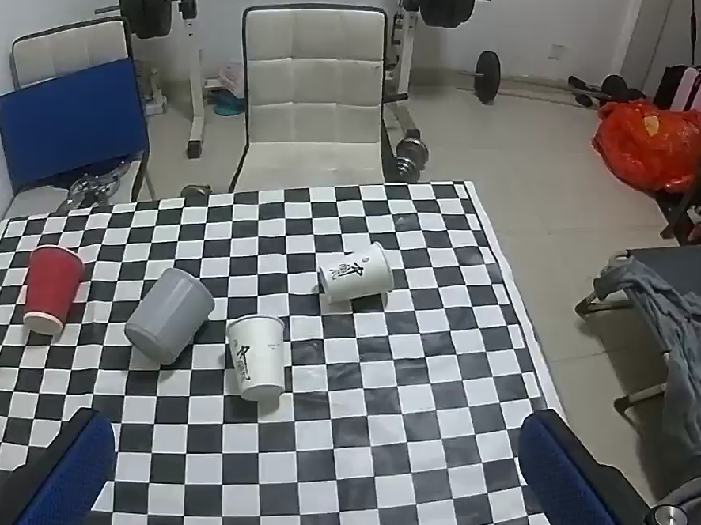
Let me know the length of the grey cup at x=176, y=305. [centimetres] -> approx. 11.6 cm
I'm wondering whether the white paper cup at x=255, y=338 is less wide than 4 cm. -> no
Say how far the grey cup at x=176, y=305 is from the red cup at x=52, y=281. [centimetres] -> approx. 20.5 cm
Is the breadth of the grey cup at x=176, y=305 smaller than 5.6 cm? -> no
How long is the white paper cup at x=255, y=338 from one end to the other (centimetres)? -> approx. 10.1 cm
